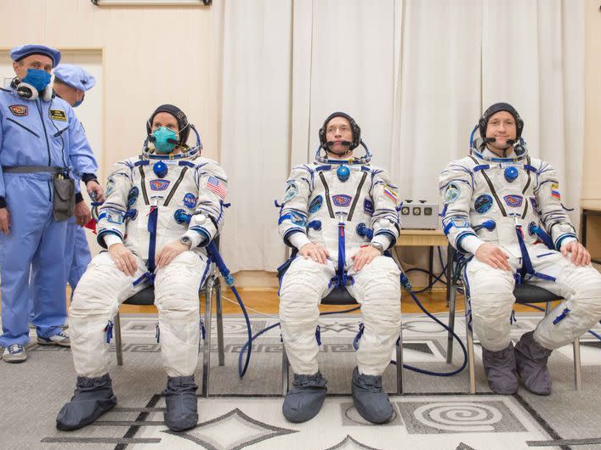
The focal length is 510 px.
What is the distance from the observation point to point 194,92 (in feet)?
14.5

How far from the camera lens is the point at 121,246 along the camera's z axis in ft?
7.22

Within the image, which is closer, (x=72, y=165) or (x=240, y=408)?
(x=240, y=408)

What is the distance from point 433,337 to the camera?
3.13 metres

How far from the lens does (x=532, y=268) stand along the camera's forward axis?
2.31 m

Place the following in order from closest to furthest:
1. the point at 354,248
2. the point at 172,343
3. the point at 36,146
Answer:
1. the point at 172,343
2. the point at 354,248
3. the point at 36,146

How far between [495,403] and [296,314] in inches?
36.5

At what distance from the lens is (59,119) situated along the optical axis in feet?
9.61

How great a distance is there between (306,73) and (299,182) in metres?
2.10

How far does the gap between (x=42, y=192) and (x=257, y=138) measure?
1.92m

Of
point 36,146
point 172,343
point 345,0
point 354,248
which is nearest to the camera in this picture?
point 172,343

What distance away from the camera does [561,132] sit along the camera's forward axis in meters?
4.22

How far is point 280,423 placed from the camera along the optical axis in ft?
6.45

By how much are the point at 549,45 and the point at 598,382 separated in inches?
117

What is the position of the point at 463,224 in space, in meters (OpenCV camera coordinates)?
(0.76, 0.00, 2.38)

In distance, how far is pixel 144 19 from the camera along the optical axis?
14.5ft

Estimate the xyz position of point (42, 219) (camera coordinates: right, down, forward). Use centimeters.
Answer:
(-138, -3, 279)

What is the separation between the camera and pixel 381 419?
192 cm

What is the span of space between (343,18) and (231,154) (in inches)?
57.2

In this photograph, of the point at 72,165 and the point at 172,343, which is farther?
the point at 72,165

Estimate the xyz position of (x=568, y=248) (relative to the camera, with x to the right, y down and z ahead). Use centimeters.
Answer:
(120, 10, 227)

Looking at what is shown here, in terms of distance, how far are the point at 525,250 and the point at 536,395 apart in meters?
0.64

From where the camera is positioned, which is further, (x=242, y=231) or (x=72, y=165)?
(x=242, y=231)
